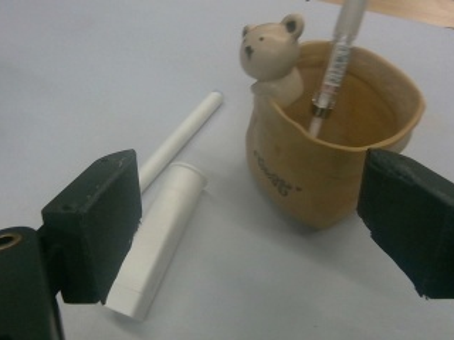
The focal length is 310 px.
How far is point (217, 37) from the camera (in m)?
0.311
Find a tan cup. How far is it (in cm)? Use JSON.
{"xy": [307, 167], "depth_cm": 14.2}
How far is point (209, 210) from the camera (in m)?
0.198
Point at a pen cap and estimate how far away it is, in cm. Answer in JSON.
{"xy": [348, 20], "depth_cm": 14.5}
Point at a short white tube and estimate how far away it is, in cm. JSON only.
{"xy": [158, 235], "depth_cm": 16.8}
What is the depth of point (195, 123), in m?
0.230
